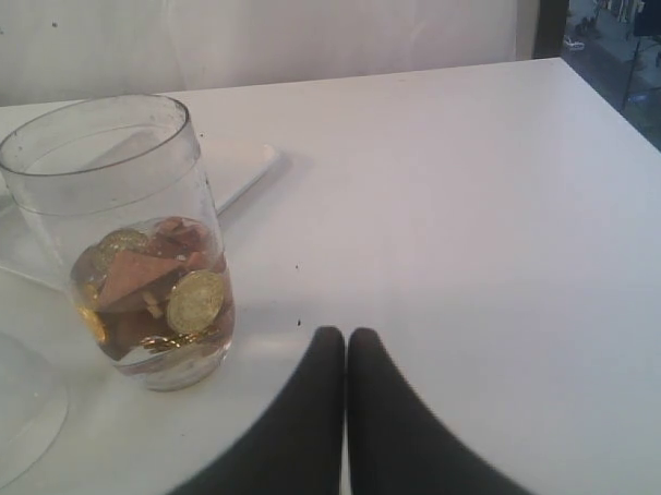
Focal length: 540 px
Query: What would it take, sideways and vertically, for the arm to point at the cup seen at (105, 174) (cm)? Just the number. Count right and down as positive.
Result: -9.7, -2.0
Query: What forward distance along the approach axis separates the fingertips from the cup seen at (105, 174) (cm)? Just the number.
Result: 12.0
